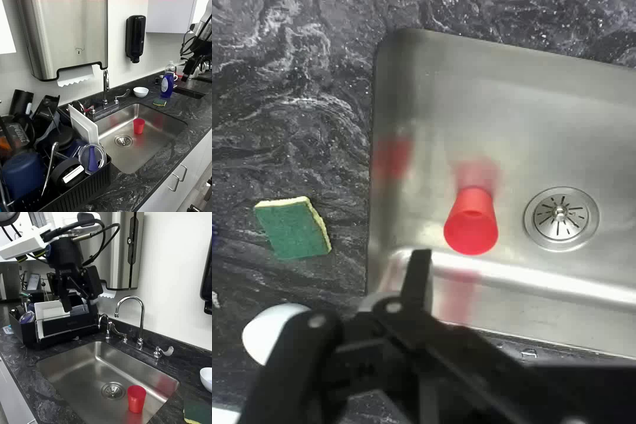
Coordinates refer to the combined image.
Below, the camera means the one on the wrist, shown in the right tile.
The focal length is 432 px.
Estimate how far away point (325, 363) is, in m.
0.097
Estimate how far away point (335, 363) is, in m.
0.106
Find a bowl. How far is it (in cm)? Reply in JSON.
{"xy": [265, 333], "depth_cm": 59.7}
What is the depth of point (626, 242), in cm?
68.7
